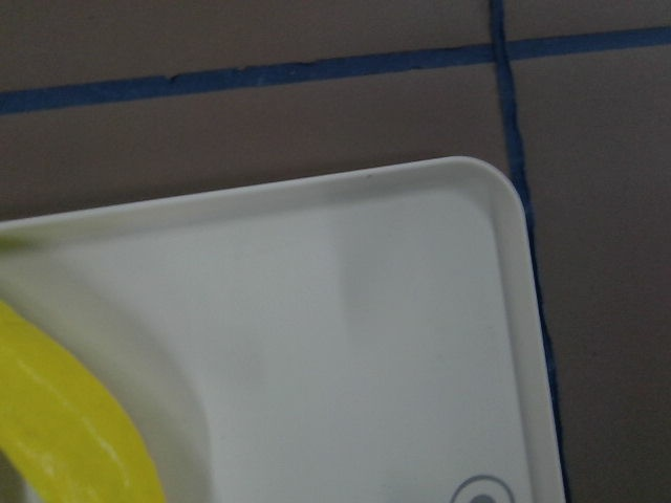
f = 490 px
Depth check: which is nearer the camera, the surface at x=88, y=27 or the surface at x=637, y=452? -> The closer one is the surface at x=88, y=27.
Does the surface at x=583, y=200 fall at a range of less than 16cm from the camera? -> No
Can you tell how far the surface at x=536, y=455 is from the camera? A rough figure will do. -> It's about 25cm away.
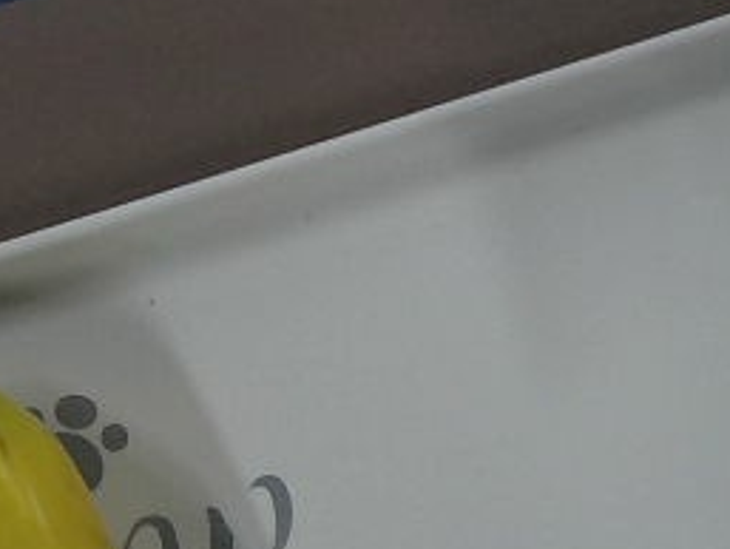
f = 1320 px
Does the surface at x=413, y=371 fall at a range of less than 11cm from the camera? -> No
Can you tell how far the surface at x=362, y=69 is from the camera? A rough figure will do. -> It's about 26cm away.
